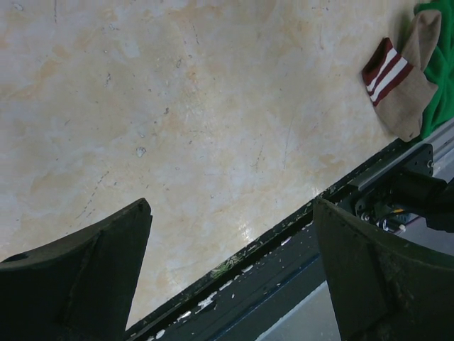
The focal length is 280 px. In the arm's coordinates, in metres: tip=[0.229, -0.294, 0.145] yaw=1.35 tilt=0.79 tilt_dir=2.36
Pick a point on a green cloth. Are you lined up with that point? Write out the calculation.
Green cloth: at (438, 72)
Where the gripper would land if lowered vertically: (168, 163)
Error right in the image ≈ 0.372 m
Error up in the image ≈ 0.098 m
Image right, in the arm's axes = (cos(yaw), sin(yaw)) = (cos(1.35), sin(1.35)) = (0.219, 0.976)
Image up, in the arm's axes = (-sin(yaw), cos(yaw)) = (-0.976, 0.219)
Move = error right × image right + error up × image up = 0.372 × (0.219, 0.976) + 0.098 × (-0.976, 0.219) = (-0.014, 0.385) m
Target = tip + move = (0.229, -0.294) + (-0.014, 0.385) = (0.215, 0.091) m
Distance to move = √((-0.014)² + 0.385²) = 0.385 m
Lined up (within 0.02 m)? 0.385 ≥ 0.02, so no
